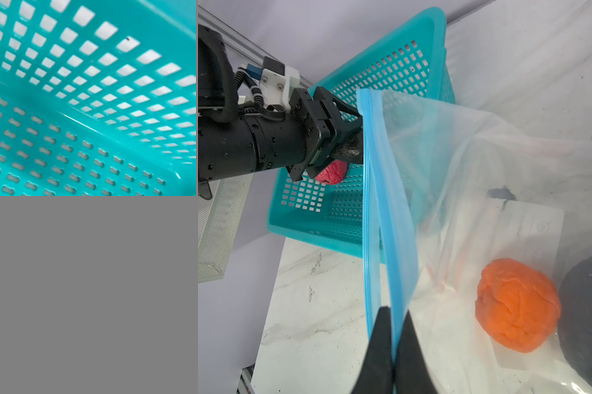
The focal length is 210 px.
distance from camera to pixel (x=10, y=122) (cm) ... 15.0
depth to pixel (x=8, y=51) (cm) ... 11.8
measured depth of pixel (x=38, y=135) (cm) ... 15.8
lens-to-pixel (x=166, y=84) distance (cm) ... 11.4
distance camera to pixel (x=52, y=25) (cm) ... 9.5
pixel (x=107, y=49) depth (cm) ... 10.1
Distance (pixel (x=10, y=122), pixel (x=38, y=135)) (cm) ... 2.4
